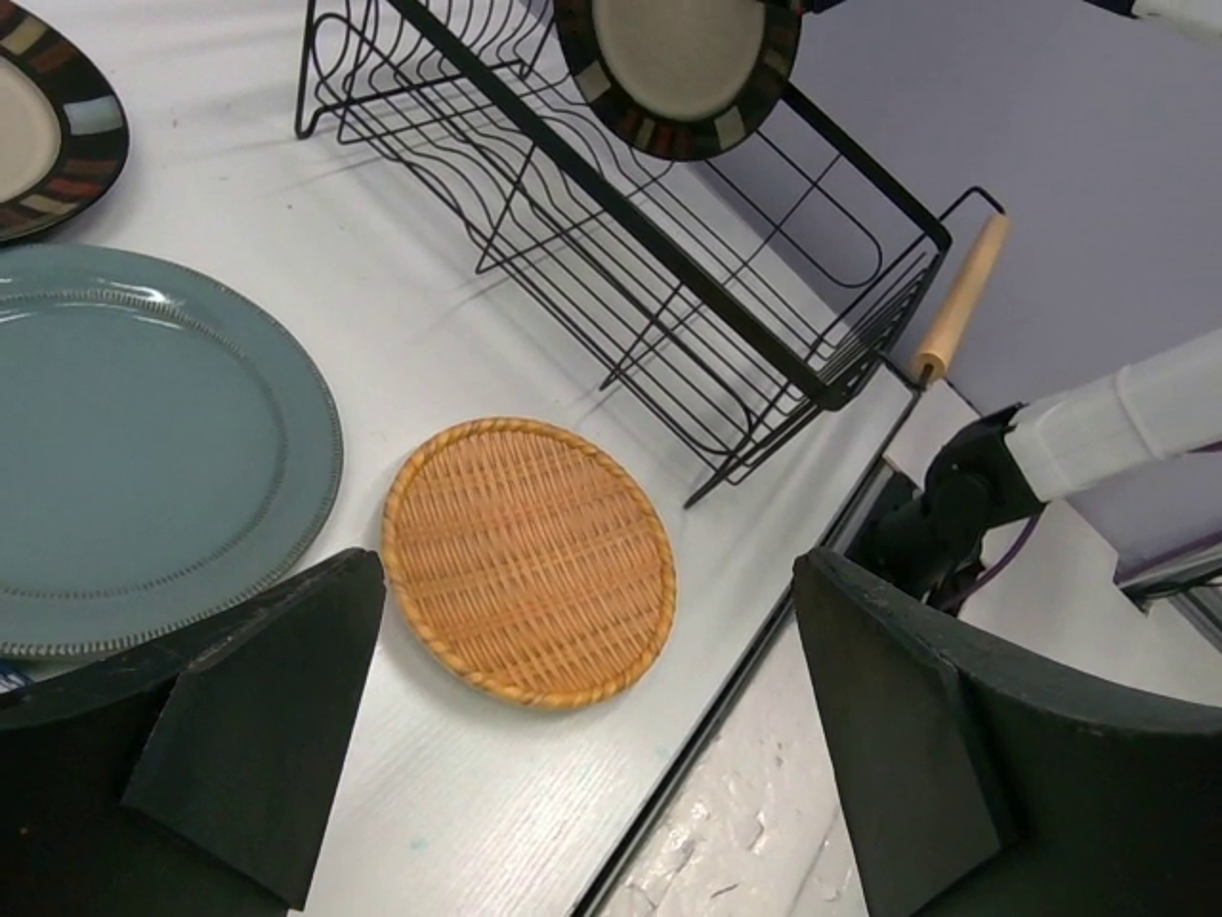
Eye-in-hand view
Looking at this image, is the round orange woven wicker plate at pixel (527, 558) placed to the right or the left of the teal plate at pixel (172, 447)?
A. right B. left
A
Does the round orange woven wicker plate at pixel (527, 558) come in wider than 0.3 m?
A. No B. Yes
A
